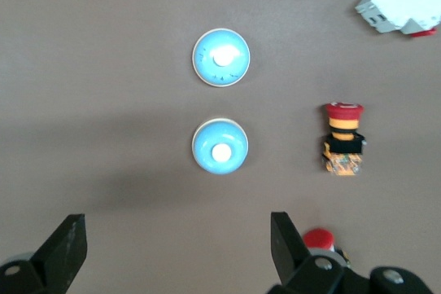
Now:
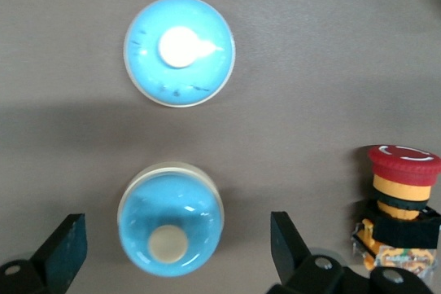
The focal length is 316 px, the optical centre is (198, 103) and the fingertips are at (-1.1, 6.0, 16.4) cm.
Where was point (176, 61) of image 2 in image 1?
[222, 62]
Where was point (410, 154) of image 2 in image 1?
[346, 105]
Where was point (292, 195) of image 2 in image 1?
[286, 133]
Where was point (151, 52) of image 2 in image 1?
[209, 59]
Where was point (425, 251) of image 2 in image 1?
[355, 155]
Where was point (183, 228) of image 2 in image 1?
[228, 145]
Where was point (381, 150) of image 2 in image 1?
[332, 104]
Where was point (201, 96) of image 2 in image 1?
[234, 79]
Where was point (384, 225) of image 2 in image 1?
[334, 144]
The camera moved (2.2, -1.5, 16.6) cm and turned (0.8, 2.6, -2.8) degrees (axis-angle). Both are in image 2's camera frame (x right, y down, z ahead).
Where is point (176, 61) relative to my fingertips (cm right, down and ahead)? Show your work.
In image 1: (222, 62)
Lens distortion: small
Corrected for the turn = (222, 62) rotated by (-0.8, -2.6, 2.8) degrees = (209, 67)
Disparity in x = 209 - 176 = 33 px
Pixels from centre = 209 - 198 = 11 px
Depth = (focal length * move right - pixels from centre * move ahead) / disparity = (316 * 2.2 - 11 * 16.6) / 33 = (695.2 - 182.6) / 33 = 512.6 / 33 = 15.5 cm
Right of the camera = (x - centre x) * depth / focal length = (176 - 198) * 15.5 / 316 = -1.1 cm
Down from the camera = (y - centre y) * depth / focal length = (61 - 103) * 15.5 / 316 = -2.1 cm
Offset = (right, down, depth) - fingertips = (-1.1, -2.1, 15.5) - (-1.1, 6.0, 16.4) = (0.0, -8.1, -0.9) cm
Would the fingertips close on that exact spot? no
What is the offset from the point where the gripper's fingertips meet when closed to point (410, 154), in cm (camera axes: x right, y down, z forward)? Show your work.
In image 1: (346, 105)
Lens distortion: small
Corrected for the turn = (346, 105) rotated by (-0.8, -2.6, 2.8) degrees = (329, 116)
Disparity in x = 329 - 410 = -81 px
Pixels from centre = 329 - 198 = 131 px
Depth = (focal length * move right - pixels from centre * move ahead) / disparity = (316 * 2.2 - 131 * 16.6) / (-81) = (695.2 - 2174.6) / (-81) = -1479.4 / (-81) = 18.3 cm
Right of the camera = (x - centre x) * depth / focal length = (410 - 198) * 18.3 / 316 = 12.3 cm
Down from the camera = (y - centre y) * depth / focal length = (154 - 103) * 18.3 / 316 = 3.0 cm
Offset = (right, down, depth) - fingertips = (12.3, 3.0, 18.3) - (-1.1, 6.0, 16.4) = (13.4, -3.0, 1.9) cm
Would the fingertips close on that exact spot? no
